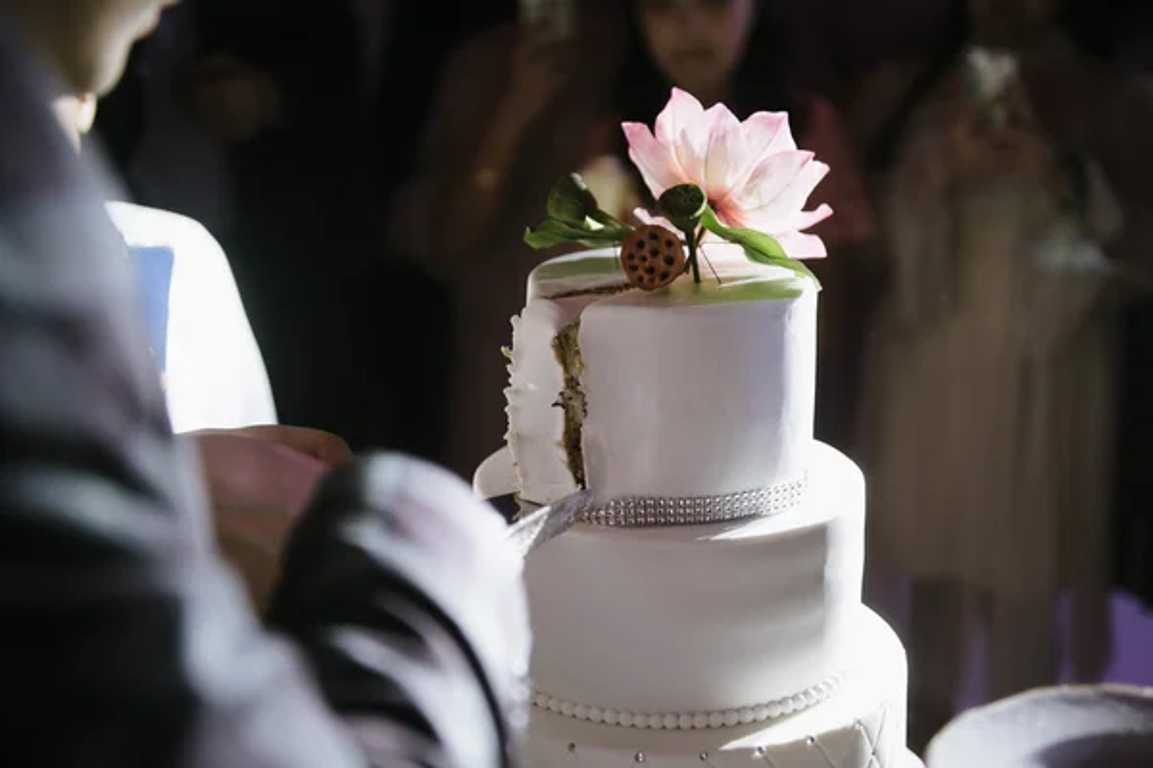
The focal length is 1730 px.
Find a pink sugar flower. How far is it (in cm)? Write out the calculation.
Position in the image: (735, 169)
Edges: (623, 123), (827, 217)
Apparent span = sqrt((827 - 623)^2 + (217 - 123)^2) = 225 px
Actual span: about 14.0 cm
Depth = focal length * actual span / apparent span = 1730 * 14.0 / 225 = 107.6 cm
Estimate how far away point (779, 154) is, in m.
1.07
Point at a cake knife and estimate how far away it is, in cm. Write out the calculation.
Position in the image: (548, 523)
Edges: (512, 542), (590, 496)
Apparent span = sqrt((590 - 512)^2 + (542 - 496)^2) = 91 px
Actual span: about 5.1 cm
Depth = focal length * actual span / apparent span = 1730 * 5.1 / 91 = 97.0 cm
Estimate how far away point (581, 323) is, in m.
1.05
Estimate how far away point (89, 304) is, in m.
0.59
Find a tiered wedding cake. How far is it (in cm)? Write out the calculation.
Position in the image: (692, 492)
Edges: (675, 95), (727, 763)
Apparent span = sqrt((727 - 675)^2 + (763 - 95)^2) = 670 px
Actual span: about 40.9 cm
Depth = focal length * actual span / apparent span = 1730 * 40.9 / 670 = 105.6 cm
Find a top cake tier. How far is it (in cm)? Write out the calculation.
Position in the image: (663, 386)
Edges: (510, 386), (813, 386)
Apparent span = 813 - 510 = 303 px
Actual span: about 18.5 cm
Depth = focal length * actual span / apparent span = 1730 * 18.5 / 303 = 105.6 cm
